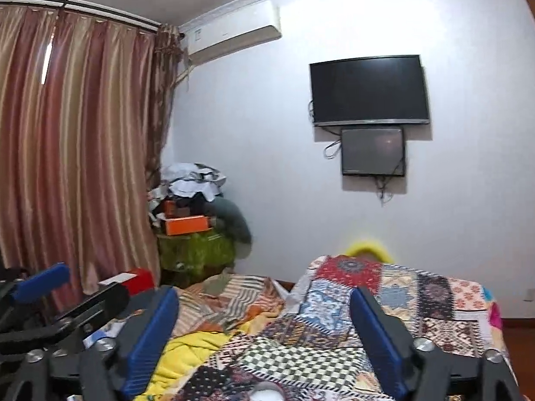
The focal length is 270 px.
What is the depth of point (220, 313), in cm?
109.9
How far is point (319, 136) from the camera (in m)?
1.644
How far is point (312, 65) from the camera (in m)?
1.507
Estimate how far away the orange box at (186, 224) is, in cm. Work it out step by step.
Physical size ≈ 29.2 cm
Opposite edges: (164, 228), (208, 222)
Size in pixels = √((208 - 164)² + (228 - 222)²) = 44 px
Distance = focal length · physical size / size in pixels = 270 · 29.2 / 44 = 179.2 cm
